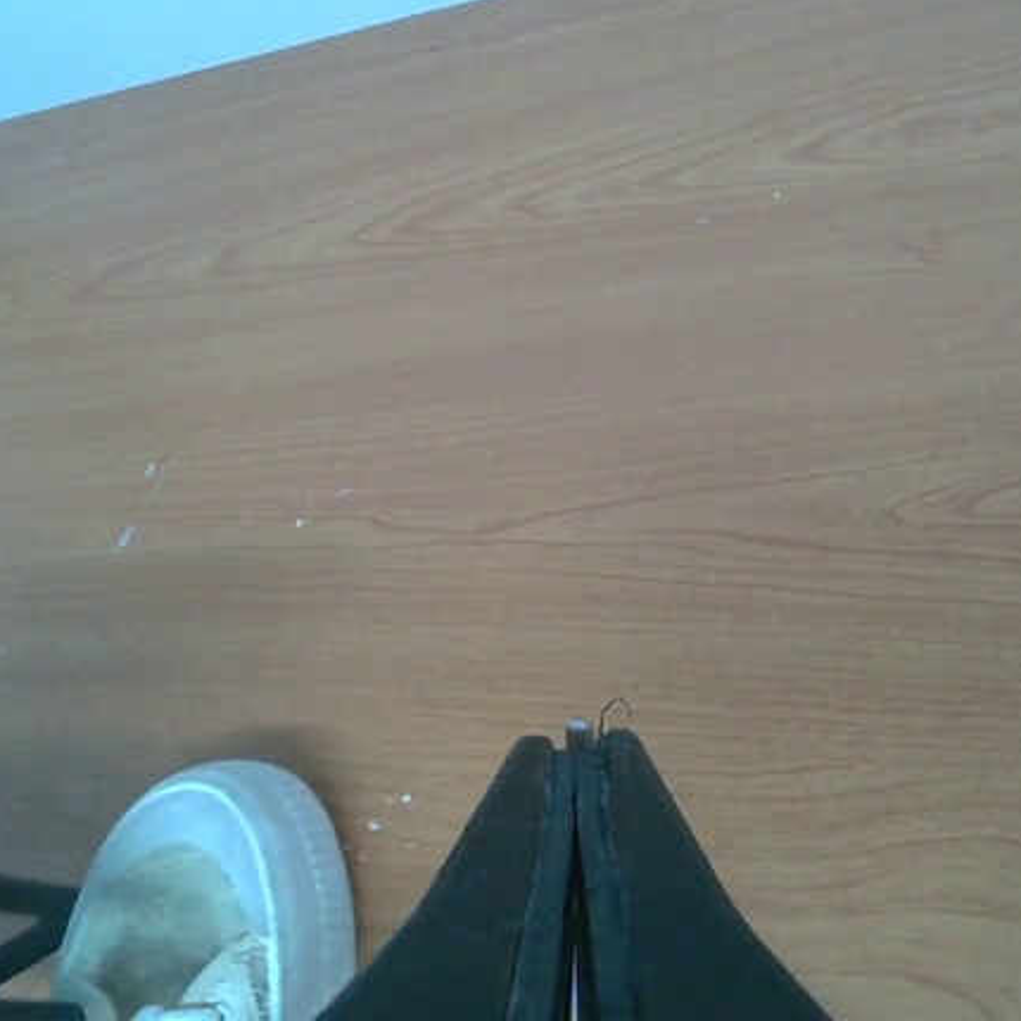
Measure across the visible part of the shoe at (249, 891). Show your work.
Real size ≈ 9.1 cm
Opposite edges: (81, 891), (350, 891)
Size in pixels = 350 − 81 = 269 px
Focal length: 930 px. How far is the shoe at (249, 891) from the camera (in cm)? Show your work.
Distance from the camera = focal length × real size ÷ size in pixels = 930 × 9.1 ÷ 269 = 31.5 cm
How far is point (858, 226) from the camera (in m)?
0.416
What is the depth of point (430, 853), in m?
0.333
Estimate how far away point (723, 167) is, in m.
0.460
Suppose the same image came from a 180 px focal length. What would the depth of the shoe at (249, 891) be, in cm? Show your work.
Distance from the camera = focal length × real size ÷ size in pixels = 180 × 9.1 ÷ 269 = 6.1 cm
